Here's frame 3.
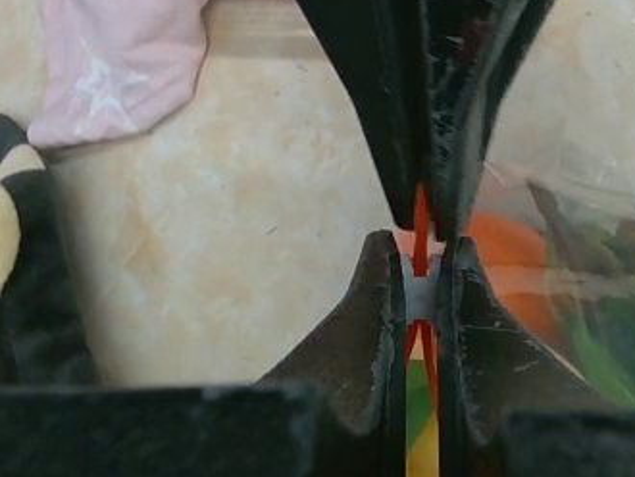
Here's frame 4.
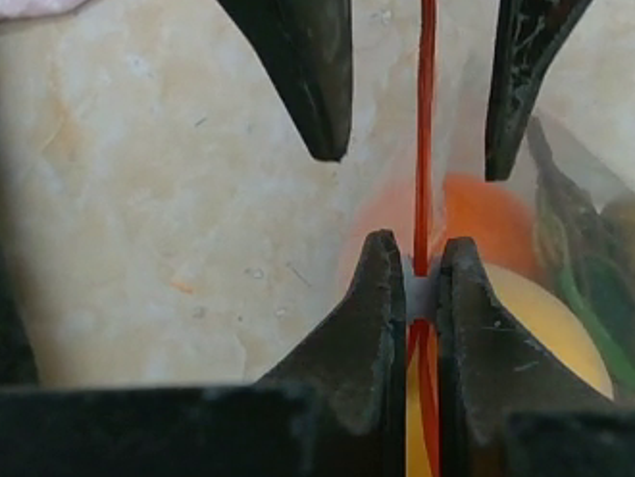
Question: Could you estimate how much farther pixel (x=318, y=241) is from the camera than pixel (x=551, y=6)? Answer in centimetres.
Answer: about 30.5cm

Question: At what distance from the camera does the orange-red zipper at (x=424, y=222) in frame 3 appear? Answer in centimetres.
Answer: about 14.2cm

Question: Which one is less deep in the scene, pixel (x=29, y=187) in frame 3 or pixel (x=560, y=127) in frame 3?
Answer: pixel (x=560, y=127) in frame 3

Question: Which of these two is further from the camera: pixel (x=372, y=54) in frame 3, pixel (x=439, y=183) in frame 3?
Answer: pixel (x=439, y=183) in frame 3

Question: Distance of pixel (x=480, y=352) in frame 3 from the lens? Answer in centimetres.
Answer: about 8.9cm

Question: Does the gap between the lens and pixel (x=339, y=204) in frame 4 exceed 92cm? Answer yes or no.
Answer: no

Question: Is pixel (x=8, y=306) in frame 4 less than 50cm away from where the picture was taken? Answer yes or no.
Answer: yes

